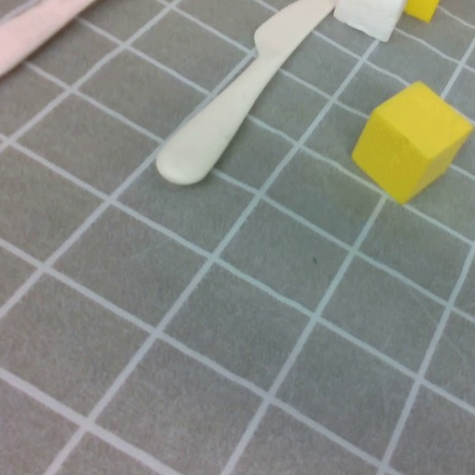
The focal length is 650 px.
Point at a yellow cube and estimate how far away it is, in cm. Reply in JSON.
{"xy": [412, 136], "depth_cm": 28.8}
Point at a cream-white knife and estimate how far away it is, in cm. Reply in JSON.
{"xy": [197, 146], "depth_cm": 28.5}
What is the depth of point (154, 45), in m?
0.32
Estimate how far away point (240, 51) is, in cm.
33.8
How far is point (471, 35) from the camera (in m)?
0.40
